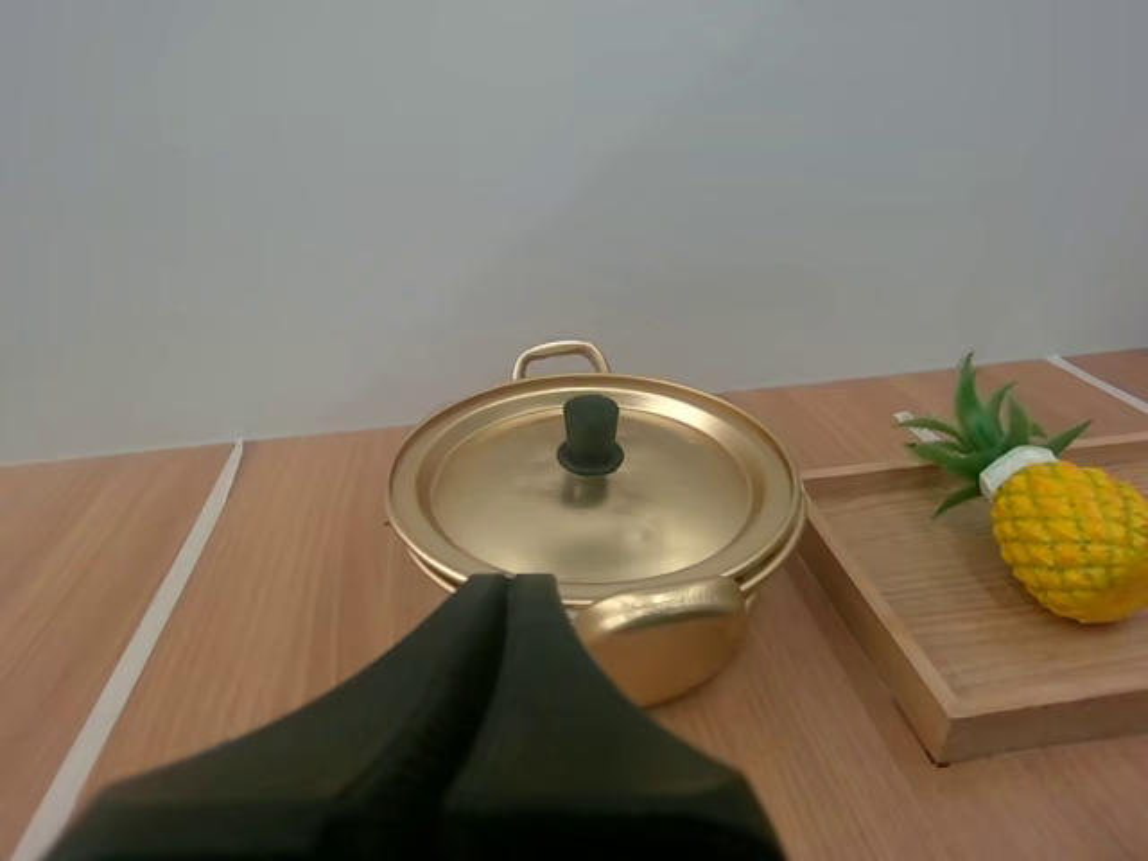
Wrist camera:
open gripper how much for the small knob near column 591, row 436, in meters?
0.020 m
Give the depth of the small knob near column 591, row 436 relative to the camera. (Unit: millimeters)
280 mm
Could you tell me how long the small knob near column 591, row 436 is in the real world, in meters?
0.033 m
